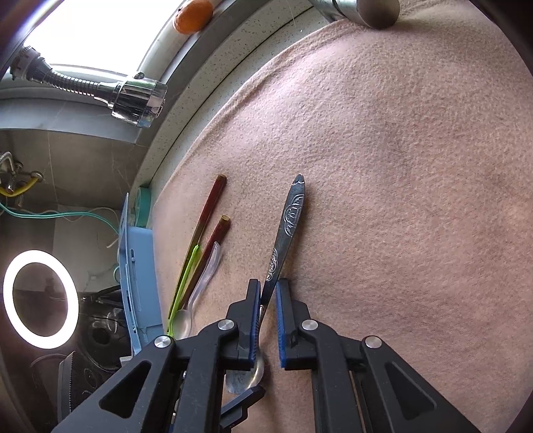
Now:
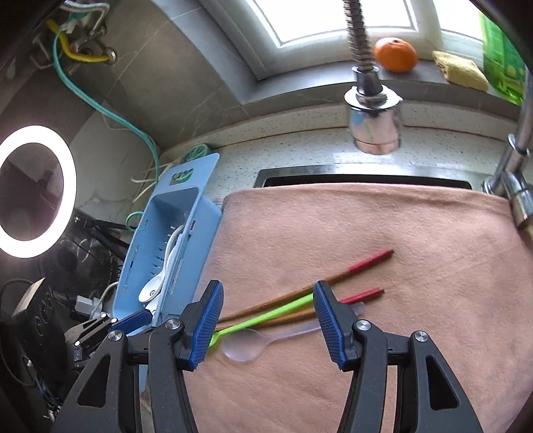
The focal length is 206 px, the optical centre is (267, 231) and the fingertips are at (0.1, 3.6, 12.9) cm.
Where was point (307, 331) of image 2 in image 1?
[199, 293]
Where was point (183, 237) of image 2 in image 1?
[128, 265]
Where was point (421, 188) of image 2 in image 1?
[231, 99]
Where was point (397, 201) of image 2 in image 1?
[219, 130]
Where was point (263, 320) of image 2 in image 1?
[180, 299]
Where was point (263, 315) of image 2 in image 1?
[178, 294]
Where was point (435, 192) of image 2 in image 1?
[243, 90]
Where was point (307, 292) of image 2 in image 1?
[188, 258]
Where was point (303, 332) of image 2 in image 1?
[199, 295]
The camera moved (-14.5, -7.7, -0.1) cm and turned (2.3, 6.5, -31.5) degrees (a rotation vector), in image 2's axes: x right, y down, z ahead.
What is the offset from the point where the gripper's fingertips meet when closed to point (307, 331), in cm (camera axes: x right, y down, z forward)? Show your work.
Match in image 1: (199, 293)
Lens distortion: large, but it has little effect on this depth
With the camera's turn undone = (199, 293) rotated by (-2.3, -6.5, 31.5) degrees = (146, 251)
Parallax in x = 146 − 307 = -161 px
Pixels from centre = 146 − 267 = -121 px
Depth = (focal length × move right − pixels from centre × move ahead) ÷ parallax = (206 × (-14.5) − (-121) × (-0.1)) ÷ (-161) = (-2987 − 12.1) ÷ (-161) = -2999.1 ÷ (-161) = 18.6 cm
Right of the camera ≈ 4.0 cm
Down from the camera ≈ 10.0 cm
Offset = (right, down, depth) − fingertips = (4.0, 10.0, 18.6) − (0.1, 3.6, 12.9) = (3.9, 6.4, 5.7) cm
Between the fingers? no
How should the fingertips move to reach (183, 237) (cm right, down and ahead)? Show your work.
Match in image 1: (128, 265)
Lens distortion: too large to triangulate
Depth by eye ≈ 24.7 cm
Right of the camera ≈ -10.7 cm
Down from the camera ≈ 0.7 cm
Offset = (right, down, depth) − fingertips = (-10.7, 0.7, 24.7) − (0.1, 3.6, 12.9) = (-10.8, -2.9, 11.8) cm
Between the fingers? no
